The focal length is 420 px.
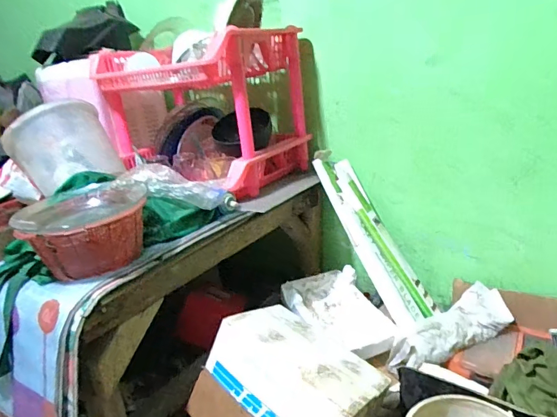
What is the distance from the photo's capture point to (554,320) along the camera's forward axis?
0.884m

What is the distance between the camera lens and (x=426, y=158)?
3.163 ft

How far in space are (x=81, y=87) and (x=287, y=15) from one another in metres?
0.540

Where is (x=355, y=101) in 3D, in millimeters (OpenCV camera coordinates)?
(187, -261, 1016)

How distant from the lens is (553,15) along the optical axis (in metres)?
0.778

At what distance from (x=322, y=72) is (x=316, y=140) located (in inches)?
6.69

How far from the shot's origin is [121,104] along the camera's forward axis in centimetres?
109.7

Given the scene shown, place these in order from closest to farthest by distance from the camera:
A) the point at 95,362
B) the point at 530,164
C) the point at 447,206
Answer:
the point at 95,362
the point at 530,164
the point at 447,206

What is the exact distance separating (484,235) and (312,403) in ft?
1.893

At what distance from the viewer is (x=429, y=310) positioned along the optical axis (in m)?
0.976

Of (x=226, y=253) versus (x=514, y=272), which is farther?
(x=514, y=272)

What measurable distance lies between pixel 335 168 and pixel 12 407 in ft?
2.626

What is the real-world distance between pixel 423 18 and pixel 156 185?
655 millimetres

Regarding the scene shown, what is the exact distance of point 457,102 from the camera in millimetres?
909

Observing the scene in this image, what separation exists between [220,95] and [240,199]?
1.396 ft

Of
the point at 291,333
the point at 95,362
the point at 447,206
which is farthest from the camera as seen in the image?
the point at 447,206

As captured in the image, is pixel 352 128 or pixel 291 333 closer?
pixel 291 333

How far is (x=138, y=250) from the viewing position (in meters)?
0.703

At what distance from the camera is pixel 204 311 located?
1093mm

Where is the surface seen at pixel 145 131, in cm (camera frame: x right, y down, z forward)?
(-38.8, -22.6, 122.1)

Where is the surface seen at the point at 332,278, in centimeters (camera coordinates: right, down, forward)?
(14.1, 18.4, 108.8)

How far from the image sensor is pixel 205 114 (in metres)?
1.093

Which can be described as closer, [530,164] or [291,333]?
[291,333]
